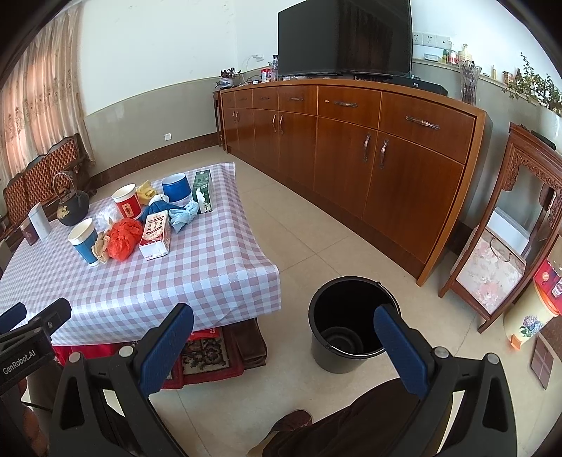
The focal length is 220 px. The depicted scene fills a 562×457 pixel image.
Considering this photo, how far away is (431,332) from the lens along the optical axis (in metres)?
0.640

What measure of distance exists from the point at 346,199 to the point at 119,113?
8.888 feet

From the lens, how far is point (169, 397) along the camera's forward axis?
49.4 centimetres

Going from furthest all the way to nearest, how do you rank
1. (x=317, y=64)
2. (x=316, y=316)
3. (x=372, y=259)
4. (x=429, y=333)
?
(x=317, y=64)
(x=372, y=259)
(x=429, y=333)
(x=316, y=316)

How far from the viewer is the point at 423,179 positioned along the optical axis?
65.1cm

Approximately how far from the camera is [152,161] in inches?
90.10

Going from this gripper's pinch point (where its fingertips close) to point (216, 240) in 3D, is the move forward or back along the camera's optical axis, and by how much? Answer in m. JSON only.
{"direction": "forward", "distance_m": 0.247}

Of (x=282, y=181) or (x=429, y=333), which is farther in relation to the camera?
(x=282, y=181)

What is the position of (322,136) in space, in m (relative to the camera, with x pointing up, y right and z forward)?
(0.546, 0.203, 1.016)

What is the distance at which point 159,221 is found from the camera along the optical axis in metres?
0.378

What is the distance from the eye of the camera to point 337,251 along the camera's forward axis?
1.012m

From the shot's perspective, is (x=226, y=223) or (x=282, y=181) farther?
(x=282, y=181)

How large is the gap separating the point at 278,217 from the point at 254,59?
6.601 ft

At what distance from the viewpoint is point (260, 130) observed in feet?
4.956

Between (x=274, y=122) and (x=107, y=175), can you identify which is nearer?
(x=274, y=122)

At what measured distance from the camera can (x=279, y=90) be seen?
111.7cm

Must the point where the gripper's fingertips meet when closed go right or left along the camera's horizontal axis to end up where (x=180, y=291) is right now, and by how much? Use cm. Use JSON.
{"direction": "left", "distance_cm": 16.0}

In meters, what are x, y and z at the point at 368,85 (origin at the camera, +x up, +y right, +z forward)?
(0.627, 0.342, 0.650)

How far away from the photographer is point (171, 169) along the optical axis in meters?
2.084

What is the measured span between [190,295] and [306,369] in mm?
485

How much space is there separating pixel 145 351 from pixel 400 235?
0.970m

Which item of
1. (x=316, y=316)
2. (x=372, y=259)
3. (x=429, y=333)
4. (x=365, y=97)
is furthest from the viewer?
(x=372, y=259)

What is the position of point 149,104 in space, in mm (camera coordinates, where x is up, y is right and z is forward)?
(1661, -1616, 1846)

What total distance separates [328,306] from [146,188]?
626 mm

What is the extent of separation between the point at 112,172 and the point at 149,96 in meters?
1.059

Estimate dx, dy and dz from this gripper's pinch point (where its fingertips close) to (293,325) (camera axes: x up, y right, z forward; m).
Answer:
(-0.258, 0.035, 0.597)

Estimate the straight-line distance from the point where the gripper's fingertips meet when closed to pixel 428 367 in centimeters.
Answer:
9.1
